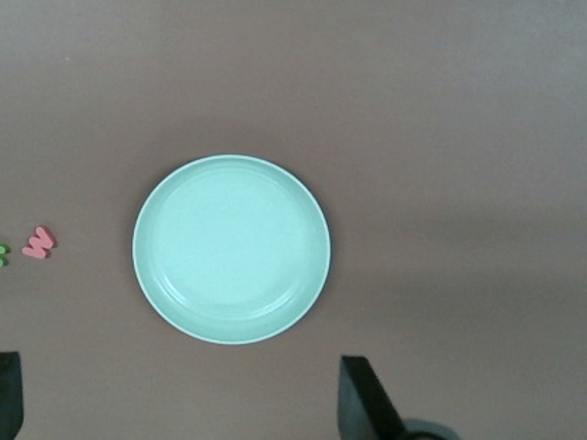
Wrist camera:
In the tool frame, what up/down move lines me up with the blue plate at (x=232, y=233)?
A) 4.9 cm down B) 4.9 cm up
A)
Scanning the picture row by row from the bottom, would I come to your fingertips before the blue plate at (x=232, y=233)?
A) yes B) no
A)
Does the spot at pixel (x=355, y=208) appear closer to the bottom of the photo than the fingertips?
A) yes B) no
B)
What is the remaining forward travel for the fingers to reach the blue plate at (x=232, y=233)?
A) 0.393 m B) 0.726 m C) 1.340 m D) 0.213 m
A)
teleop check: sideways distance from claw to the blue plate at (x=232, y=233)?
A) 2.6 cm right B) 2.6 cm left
A)
